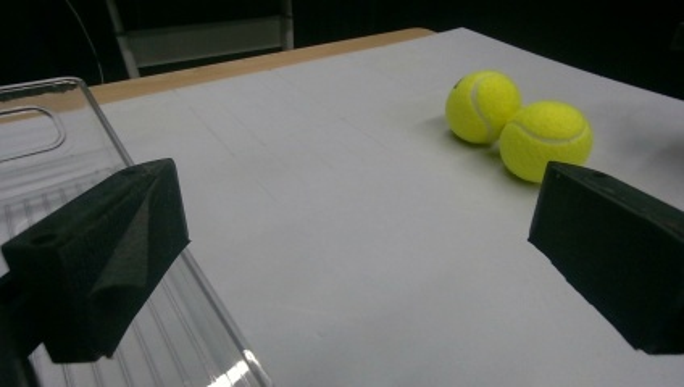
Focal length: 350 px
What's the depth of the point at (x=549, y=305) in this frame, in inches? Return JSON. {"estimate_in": 8.1}
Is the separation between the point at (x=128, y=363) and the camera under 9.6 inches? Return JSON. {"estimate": true}
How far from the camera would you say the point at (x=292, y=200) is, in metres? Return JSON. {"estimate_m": 0.263}
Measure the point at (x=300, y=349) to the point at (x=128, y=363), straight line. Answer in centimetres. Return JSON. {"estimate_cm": 8.2}
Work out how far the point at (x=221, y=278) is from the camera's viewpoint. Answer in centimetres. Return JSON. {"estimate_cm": 20.7}
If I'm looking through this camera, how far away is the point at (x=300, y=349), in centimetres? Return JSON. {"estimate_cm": 17.8}
